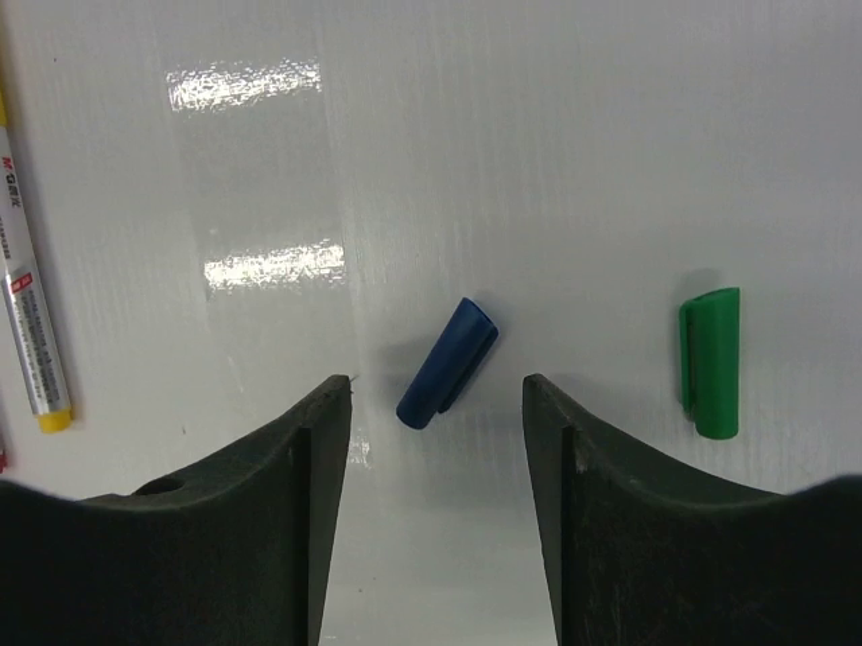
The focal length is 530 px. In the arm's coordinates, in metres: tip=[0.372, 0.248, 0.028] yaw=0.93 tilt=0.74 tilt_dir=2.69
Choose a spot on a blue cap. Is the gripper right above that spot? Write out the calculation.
Blue cap: pixel (468, 337)
Where the gripper would land: (438, 382)
Gap right in the picture ~ 0.008 m
Gap up in the picture ~ 0.014 m
Picture right, in the arm's axes = (cos(yaw), sin(yaw)) = (cos(0.93), sin(0.93)) = (0.598, 0.802)
Picture up, in the arm's axes = (-sin(yaw), cos(yaw)) = (-0.802, 0.598)
Move = gap right * picture right + gap up * picture up = 0.008 * (0.598, 0.802) + 0.014 * (-0.802, 0.598) = (-0.006, 0.015) m
New position = tip + move = (0.372, 0.248) + (-0.006, 0.015) = (0.366, 0.263) m
Length of the move = sqrt((-0.006)**2 + 0.015**2) = 0.016 m
Lined up (within 0.02 m)? 0.016 < 0.02, so yes
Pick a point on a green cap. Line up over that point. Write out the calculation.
Green cap: pixel (710, 315)
Where the gripper would land: (438, 382)
Gap right in the picture ~ 0.073 m
Gap up in the picture ~ 0.021 m
Picture right, in the arm's axes = (cos(yaw), sin(yaw)) = (cos(0.93), sin(0.93)) = (0.598, 0.802)
Picture up, in the arm's axes = (-sin(yaw), cos(yaw)) = (-0.802, 0.598)
Move = gap right * picture right + gap up * picture up = 0.073 * (0.598, 0.802) + 0.021 * (-0.802, 0.598) = (0.027, 0.071) m
New position = tip + move = (0.372, 0.248) + (0.027, 0.071) = (0.399, 0.319) m
Length of the move = sqrt(0.027**2 + 0.071**2) = 0.076 m
Lined up already (within 0.02 m)? 0.076 >= 0.02, so no
